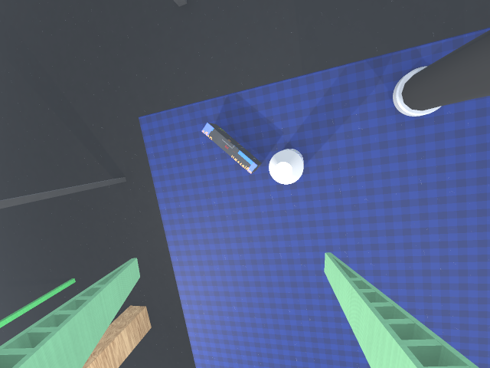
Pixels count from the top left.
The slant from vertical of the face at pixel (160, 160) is 90 deg.
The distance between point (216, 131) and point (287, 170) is 22.2cm.
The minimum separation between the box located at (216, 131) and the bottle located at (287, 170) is 3.6cm.
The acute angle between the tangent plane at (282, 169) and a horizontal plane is 0 deg.
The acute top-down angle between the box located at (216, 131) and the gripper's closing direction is 41 deg.
